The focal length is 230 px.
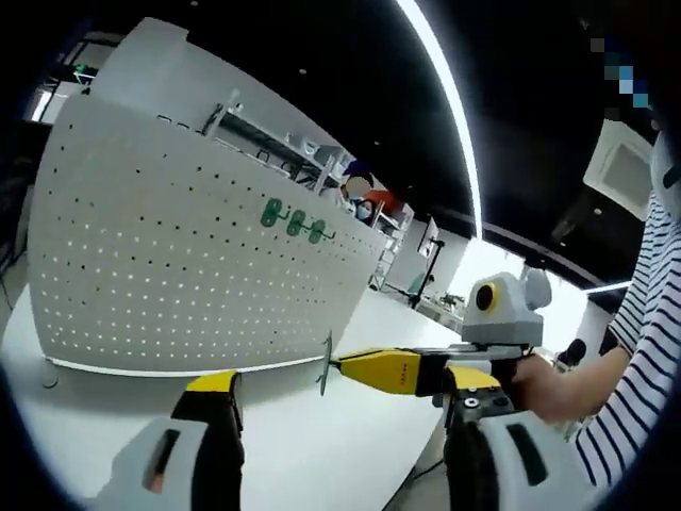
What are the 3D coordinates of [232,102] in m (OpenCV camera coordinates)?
(-1.021, -1.515, 1.505)

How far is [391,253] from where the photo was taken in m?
4.85

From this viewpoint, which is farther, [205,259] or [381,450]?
[381,450]

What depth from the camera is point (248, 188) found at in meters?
0.28

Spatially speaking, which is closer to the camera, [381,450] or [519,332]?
[519,332]

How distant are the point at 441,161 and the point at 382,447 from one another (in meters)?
3.73

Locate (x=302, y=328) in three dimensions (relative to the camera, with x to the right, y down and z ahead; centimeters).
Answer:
(-8.7, 13.9, 47.8)

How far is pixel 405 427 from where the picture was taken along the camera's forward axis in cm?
40.2

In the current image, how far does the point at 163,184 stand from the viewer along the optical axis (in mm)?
189

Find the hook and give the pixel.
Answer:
(327, 364)

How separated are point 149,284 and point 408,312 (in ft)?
5.72

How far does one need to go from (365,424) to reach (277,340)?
25.8 centimetres

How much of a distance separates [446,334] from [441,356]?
1605 mm

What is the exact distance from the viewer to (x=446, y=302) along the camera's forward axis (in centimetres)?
358.7

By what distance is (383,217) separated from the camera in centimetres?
421.9

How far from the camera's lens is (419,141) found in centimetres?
280.4

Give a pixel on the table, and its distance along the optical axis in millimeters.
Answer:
[309,447], 276 millimeters

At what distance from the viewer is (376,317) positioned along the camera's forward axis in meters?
1.22

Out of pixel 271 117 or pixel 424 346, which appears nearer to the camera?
pixel 424 346
